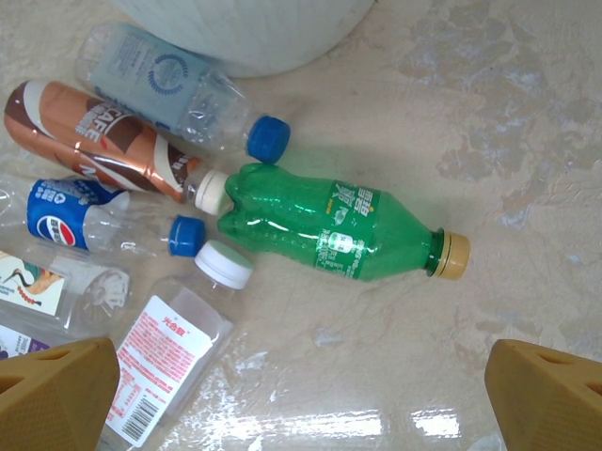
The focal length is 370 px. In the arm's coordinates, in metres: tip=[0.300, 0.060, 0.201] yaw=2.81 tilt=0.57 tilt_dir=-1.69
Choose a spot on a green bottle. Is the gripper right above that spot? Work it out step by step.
Green bottle: pixel (329, 231)
Where the gripper would land: (336, 289)
Error right in the image ≈ -0.001 m
Error up in the image ≈ 0.041 m
Image right, in the arm's axes = (cos(yaw), sin(yaw)) = (cos(2.81), sin(2.81)) = (-0.946, 0.326)
Image up, in the arm's axes = (-sin(yaw), cos(yaw)) = (-0.326, -0.946)
Move = error right × image right + error up × image up = -0.001 × (-0.946, 0.326) + 0.041 × (-0.326, -0.946) = (-0.012, -0.039) m
New position = tip + move = (0.300, 0.060) + (-0.012, -0.039) = (0.288, 0.021) m
Length of the move = √((-0.012)² + (-0.039)²) = 0.041 m
Lined up (within 0.02 m)? 0.041 ≥ 0.02, so no
